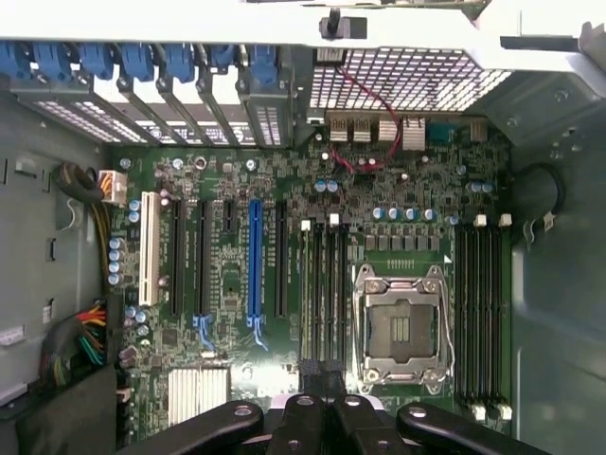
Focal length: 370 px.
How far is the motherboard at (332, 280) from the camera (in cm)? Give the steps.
Actual size ≈ 32.2 cm
Endpoints: (114, 288), (509, 275)
Size in the image = √((509 − 114)² + (288 − 275)²) = 395 px
Distance from the camera = focal length × actual size ÷ size in the image = 370 × 32.2 ÷ 395 = 30.2 cm
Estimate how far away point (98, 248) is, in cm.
29.5
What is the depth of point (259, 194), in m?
0.30
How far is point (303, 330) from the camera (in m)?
0.30
